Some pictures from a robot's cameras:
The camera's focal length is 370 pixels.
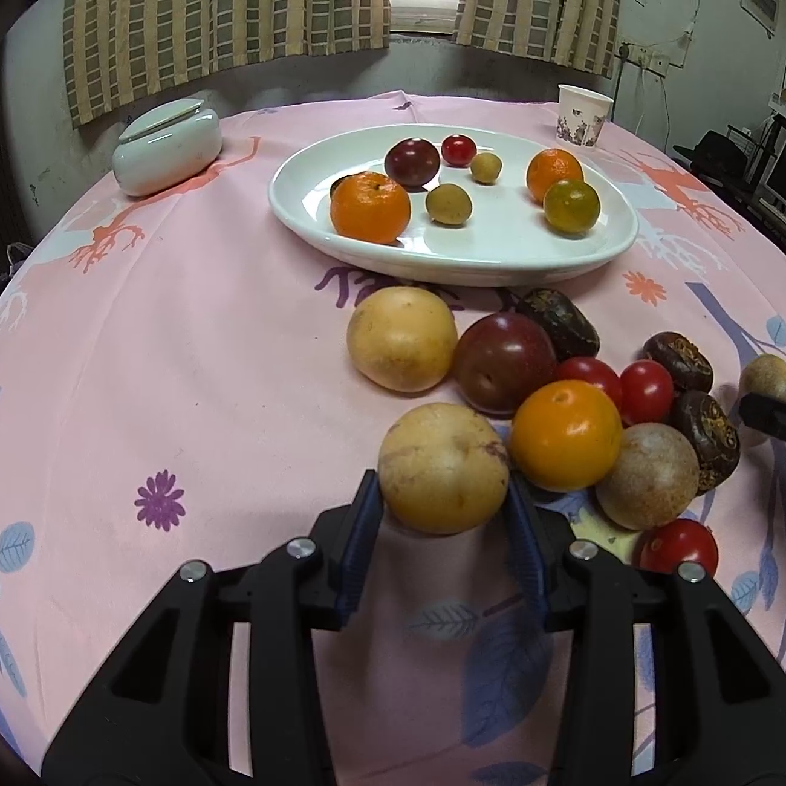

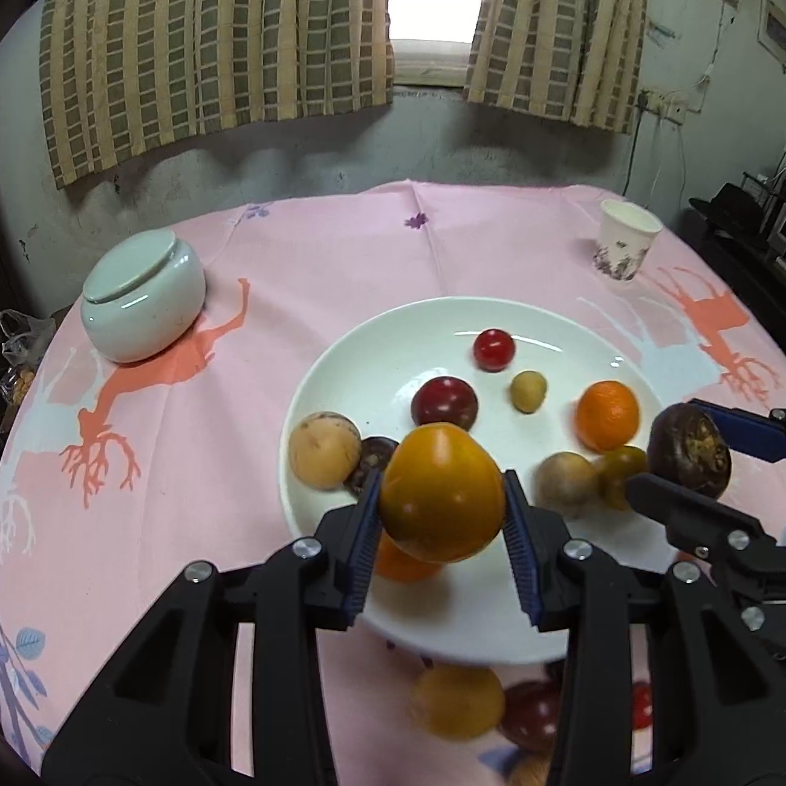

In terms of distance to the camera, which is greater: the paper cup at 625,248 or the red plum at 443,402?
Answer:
the paper cup
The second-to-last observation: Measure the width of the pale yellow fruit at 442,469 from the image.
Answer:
0.038 m
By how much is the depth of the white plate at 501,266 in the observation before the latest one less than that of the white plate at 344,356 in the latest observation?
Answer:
0.097 m
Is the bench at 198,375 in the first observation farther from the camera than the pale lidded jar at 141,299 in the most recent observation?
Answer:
no
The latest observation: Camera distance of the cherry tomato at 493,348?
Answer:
0.265 m
